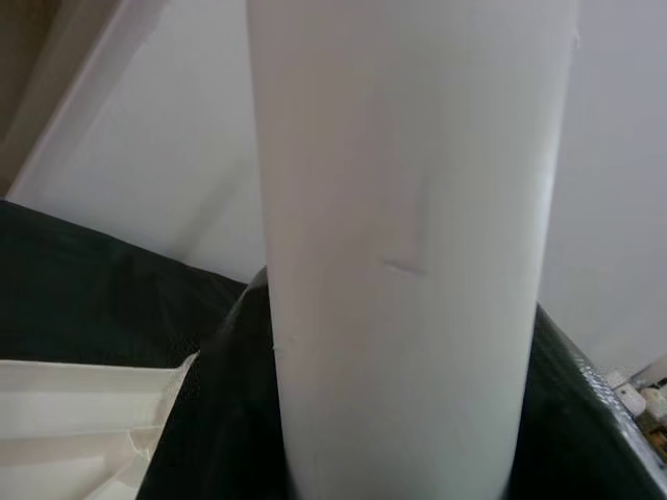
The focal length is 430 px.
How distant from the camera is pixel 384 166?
55 millimetres

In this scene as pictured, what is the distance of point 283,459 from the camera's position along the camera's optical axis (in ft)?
0.201

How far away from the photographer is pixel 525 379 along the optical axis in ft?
0.200

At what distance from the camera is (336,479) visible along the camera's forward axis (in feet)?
0.188

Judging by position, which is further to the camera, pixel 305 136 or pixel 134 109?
pixel 134 109

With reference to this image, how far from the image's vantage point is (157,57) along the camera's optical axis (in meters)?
0.442

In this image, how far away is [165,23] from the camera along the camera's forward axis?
0.427 meters

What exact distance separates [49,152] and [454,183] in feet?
1.806

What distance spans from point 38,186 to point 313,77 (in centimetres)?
55.8

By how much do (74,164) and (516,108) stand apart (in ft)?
1.787

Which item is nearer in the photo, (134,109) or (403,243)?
(403,243)

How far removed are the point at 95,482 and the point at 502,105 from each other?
370mm

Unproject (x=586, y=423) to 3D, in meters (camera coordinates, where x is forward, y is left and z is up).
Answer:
(0.056, -0.033, -0.023)

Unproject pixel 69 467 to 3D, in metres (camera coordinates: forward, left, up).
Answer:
(0.301, 0.193, -0.158)

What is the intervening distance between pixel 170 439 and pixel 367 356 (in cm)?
2.7

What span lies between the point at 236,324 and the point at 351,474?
27mm

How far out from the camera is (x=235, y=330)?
6.6 cm

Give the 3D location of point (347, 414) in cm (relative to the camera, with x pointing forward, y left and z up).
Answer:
(5.5, -0.1, -2.2)

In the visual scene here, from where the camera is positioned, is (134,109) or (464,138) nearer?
(464,138)

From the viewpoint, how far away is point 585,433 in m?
0.055

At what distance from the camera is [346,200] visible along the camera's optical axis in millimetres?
57
